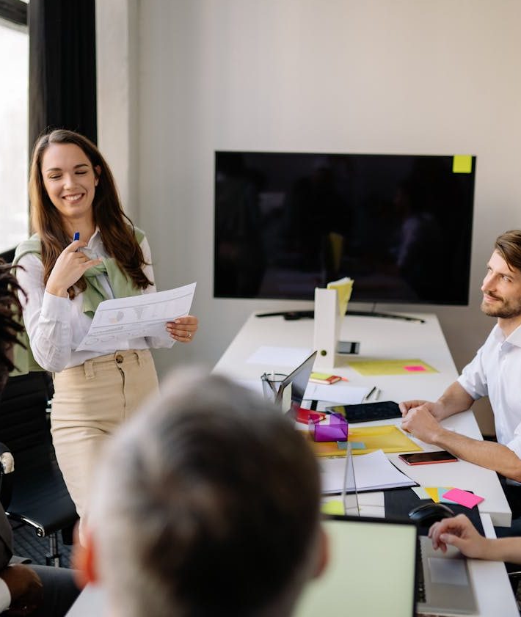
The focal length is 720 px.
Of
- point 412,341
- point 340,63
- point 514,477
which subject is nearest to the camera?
point 514,477

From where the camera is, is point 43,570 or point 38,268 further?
point 38,268

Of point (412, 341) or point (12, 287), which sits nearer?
point (12, 287)

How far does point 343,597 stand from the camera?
111 centimetres

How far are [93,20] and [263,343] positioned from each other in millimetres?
1722

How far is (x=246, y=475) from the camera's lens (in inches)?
21.3

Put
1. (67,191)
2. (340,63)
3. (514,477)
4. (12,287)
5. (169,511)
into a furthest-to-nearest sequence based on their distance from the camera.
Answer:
(340,63) > (67,191) > (514,477) > (12,287) > (169,511)

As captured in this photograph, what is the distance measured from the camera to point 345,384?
8.24 feet

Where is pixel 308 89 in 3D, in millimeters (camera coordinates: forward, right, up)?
(3883, 261, 1185)

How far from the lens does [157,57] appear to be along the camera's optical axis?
13.0 ft

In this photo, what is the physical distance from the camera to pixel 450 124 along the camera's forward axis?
151 inches

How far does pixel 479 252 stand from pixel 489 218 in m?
0.18

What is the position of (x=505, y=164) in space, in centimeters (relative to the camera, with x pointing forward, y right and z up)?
(384, 131, 77)

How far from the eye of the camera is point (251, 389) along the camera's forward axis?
0.61 meters

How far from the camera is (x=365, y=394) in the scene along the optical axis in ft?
7.84

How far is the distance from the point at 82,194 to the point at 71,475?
86 centimetres

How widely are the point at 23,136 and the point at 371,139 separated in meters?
1.80

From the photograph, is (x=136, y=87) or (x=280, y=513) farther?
(x=136, y=87)

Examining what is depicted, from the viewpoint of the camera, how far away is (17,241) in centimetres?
345

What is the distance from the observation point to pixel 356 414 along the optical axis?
217 centimetres

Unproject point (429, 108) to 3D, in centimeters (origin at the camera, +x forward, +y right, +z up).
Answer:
(384, 91, 107)

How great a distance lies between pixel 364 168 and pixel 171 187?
1.12 m

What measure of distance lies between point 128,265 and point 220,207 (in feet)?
4.72
